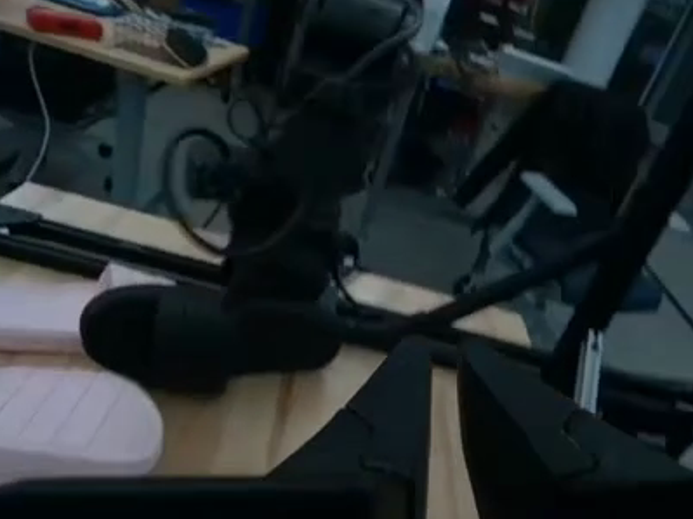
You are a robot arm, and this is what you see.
### Is the camera closer to pixel (216, 262) than to pixel (660, 13)? Answer in JSON.
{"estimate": true}

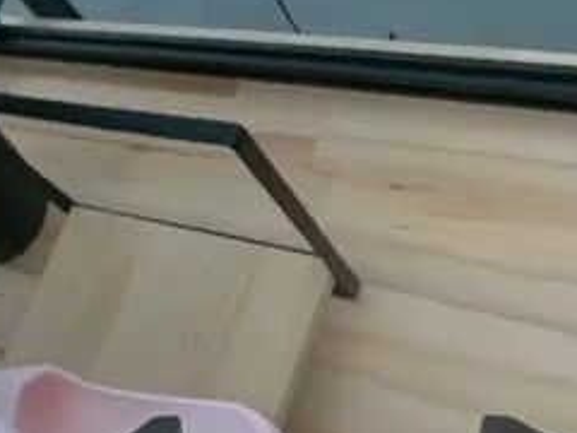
### Is the camera closer to pixel (174, 107) than to pixel (556, 82)? Answer in JSON.
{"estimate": false}

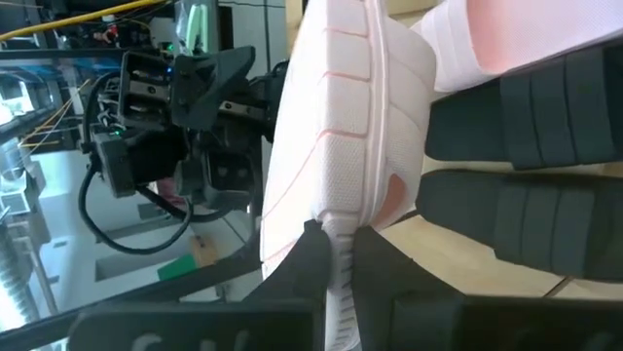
### Is the camera closer to pixel (230, 194) than to pixel (18, 285)? Answer in JSON.
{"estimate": true}

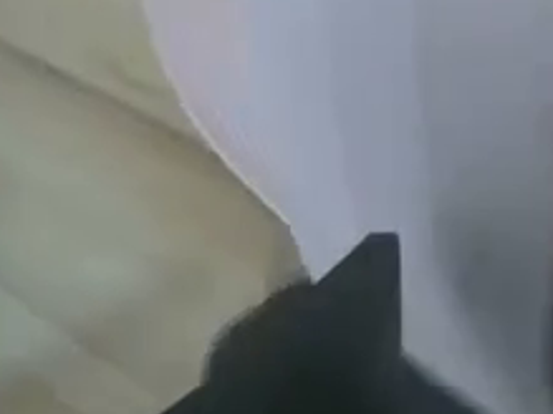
### Is the camera closer to pixel (39, 359) than to pixel (503, 271)? Answer in JSON.
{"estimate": false}

